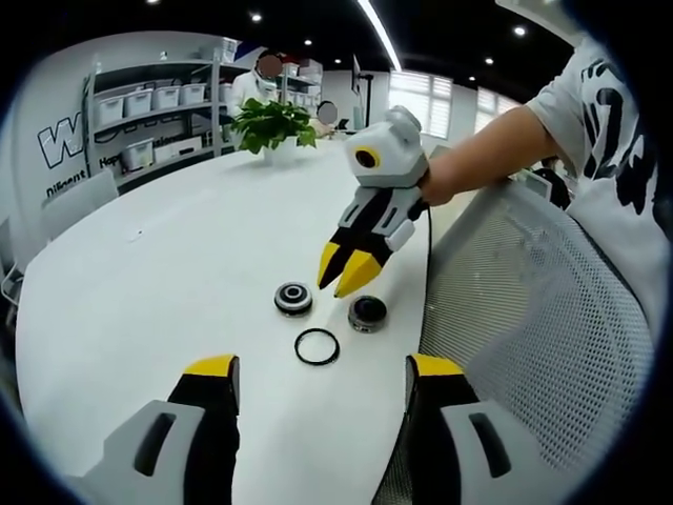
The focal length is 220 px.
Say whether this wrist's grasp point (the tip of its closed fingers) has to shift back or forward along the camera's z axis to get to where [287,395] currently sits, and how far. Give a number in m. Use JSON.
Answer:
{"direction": "forward", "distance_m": 0.054}

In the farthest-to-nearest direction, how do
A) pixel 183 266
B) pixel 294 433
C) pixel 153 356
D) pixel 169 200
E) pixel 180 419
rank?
1. pixel 169 200
2. pixel 183 266
3. pixel 153 356
4. pixel 294 433
5. pixel 180 419

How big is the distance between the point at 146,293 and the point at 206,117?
9.440 feet

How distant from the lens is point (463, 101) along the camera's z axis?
11.487ft

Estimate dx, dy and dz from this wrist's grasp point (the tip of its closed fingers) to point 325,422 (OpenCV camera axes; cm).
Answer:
(-0.9, 8.1, 3.4)

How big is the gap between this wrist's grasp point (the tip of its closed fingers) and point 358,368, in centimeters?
9.6

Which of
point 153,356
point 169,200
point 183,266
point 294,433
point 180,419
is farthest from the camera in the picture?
point 169,200

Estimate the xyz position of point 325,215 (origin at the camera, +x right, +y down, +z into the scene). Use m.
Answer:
(-0.014, -0.088, 0.467)

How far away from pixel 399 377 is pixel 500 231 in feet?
0.723

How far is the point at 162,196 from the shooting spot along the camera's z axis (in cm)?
60.1

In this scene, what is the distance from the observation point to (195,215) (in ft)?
1.517

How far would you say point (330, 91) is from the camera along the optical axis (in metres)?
4.150

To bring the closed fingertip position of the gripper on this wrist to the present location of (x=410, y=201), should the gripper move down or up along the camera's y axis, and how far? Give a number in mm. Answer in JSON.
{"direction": "up", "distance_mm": 112}

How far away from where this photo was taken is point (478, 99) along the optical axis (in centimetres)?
328.5

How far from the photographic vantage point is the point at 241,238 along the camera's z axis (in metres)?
0.378

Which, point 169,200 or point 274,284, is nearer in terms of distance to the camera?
point 274,284

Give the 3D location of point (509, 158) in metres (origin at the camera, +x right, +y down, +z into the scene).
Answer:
(0.248, -0.137, 0.215)

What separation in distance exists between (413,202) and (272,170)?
711 millimetres

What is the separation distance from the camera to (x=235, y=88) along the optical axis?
3.813ft

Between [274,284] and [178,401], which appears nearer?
[178,401]

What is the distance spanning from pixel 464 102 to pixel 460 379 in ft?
18.916

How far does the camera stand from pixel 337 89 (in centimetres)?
410.4

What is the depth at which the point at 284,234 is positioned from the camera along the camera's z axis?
395 mm

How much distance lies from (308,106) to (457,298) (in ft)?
13.941

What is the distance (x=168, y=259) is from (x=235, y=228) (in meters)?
0.145

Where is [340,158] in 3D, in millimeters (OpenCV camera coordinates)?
(40, -479, 1016)

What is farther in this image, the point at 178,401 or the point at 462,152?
the point at 462,152
